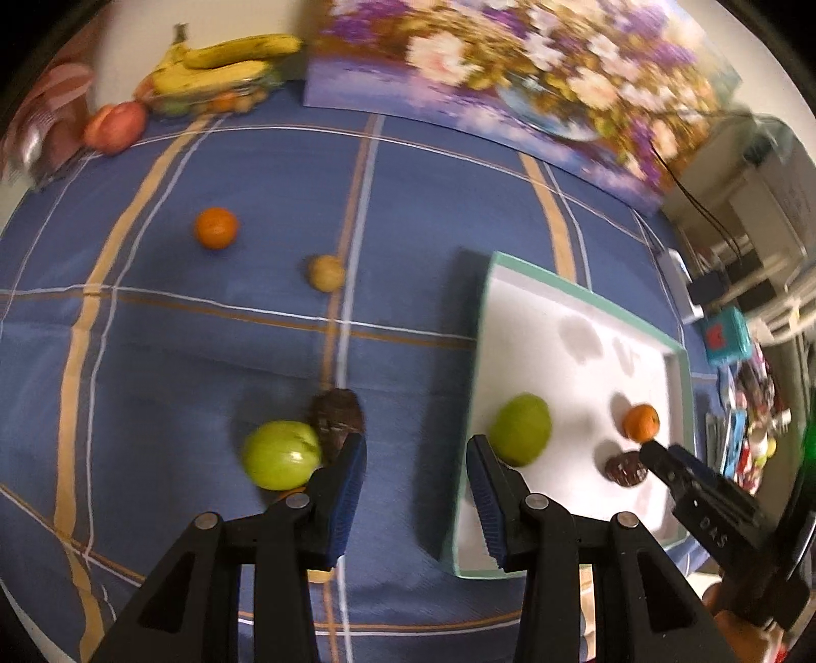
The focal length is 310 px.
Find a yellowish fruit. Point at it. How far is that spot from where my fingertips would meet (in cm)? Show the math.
Where the fingertips would meet: at (411, 439), depth ≈ 13.1 cm
Yellowish fruit: at (327, 275), depth ≈ 19.7 cm
Ahead = object depth − fingertip depth = 19.7 − 13.1 = 6.6 cm
Right of the fingertips ≈ -5.6 cm
Down from the fingertips ≈ -9.0 cm
Distance = √(ahead² + right² + down²) = √(6.6² + (-5.6)² + (-9.0)²) = 12.5 cm
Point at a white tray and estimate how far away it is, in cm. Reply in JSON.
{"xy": [551, 339], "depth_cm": 24.8}
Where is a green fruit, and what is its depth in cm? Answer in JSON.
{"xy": [523, 427], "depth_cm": 17.9}
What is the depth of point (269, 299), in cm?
19.8
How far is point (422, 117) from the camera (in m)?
0.304
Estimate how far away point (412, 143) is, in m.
0.287
